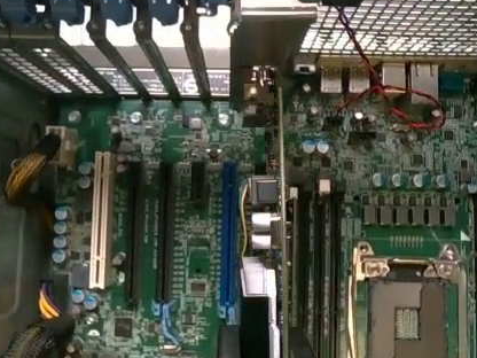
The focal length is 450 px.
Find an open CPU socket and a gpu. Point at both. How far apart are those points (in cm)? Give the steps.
Open CPU socket: at (412, 323), depth ≈ 28.7 cm
Gpu: at (258, 344), depth ≈ 11.8 cm
Gap in the image plane ≈ 12.2 cm
Depth gap = 28.7 - 11.8 = 16.9 cm
Total distance = √(gap in the image plane² + depth gap²) = √(12.2² + 16.9²) = 20.8 cm
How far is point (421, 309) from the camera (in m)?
0.286
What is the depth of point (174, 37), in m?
0.204
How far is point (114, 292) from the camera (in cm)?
29.2
